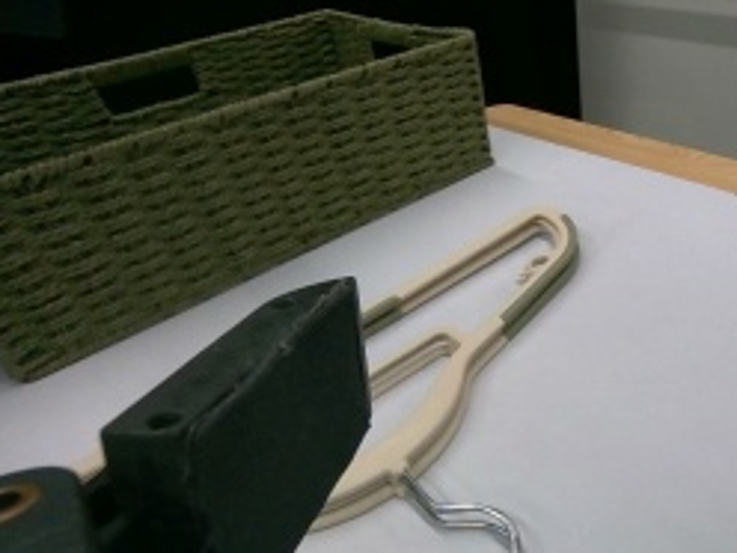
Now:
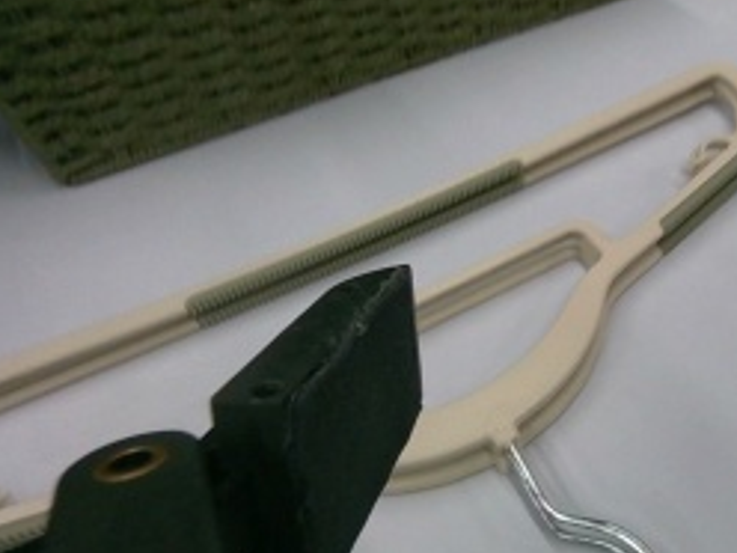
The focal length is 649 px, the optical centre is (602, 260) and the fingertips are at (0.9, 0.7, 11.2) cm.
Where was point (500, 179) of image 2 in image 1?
[384, 311]
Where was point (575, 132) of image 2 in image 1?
[437, 270]
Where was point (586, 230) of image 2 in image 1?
[449, 332]
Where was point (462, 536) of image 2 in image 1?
[375, 545]
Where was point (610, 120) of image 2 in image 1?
[463, 258]
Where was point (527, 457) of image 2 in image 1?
[419, 482]
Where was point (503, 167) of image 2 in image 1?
[385, 302]
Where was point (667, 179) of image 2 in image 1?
[506, 290]
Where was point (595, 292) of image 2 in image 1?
[457, 369]
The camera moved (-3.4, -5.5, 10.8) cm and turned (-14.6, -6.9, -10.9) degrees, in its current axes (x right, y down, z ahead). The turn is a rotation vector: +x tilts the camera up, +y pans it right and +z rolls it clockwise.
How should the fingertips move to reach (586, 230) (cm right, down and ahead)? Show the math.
Match in image 1: (449, 332)
Lens distortion: small
Corrected for the turn = (449, 332) rotated by (14.6, 6.9, 10.9) degrees = (534, 144)
Disparity in y = 144 - 230 = -86 px
Pixels from centre = 144 - 260 = -116 px
Depth = (focal length * move down - pixels from centre * move ahead) / disparity = (649 * (-5.5) - (-116) * 10.8) / (-86) = (-3569.5 - (-1252.8)) / (-86) = -2316.7 / (-86) = 26.9 cm
Right of the camera = (x - centre x) * depth / focal length = (586 - 602) * 26.9 / 649 = -0.7 cm
Down from the camera = (y - centre y) * depth / focal length = (230 - 260) * 26.9 / 649 = -1.2 cm
Offset = (right, down, depth) - fingertips = (-0.7, -1.2, 26.9) - (0.9, 0.7, 11.2) = (-1.6, -1.9, 15.7) cm
Between the fingers? no
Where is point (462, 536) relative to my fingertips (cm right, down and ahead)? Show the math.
Match in image 1: (375, 545)
Lens distortion: small
Corrected for the turn = (375, 545) rotated by (14.6, 6.9, 10.9) degrees = (441, 323)
Disparity in y = 323 - 536 = -213 px
Pixels from centre = 323 - 260 = 63 px
Depth = (focal length * move down - pixels from centre * move ahead) / disparity = (649 * (-5.5) - 63 * 10.8) / (-213) = (-3569.5 - 680.4) / (-213) = -4249.9 / (-213) = 20.0 cm
Right of the camera = (x - centre x) * depth / focal length = (462 - 602) * 20.0 / 649 = -4.3 cm
Down from the camera = (y - centre y) * depth / focal length = (536 - 260) * 20.0 / 649 = 8.5 cm
Offset = (right, down, depth) - fingertips = (-4.3, 8.5, 20.0) - (0.9, 0.7, 11.2) = (-5.2, 7.8, 8.8) cm
Between the fingers? no
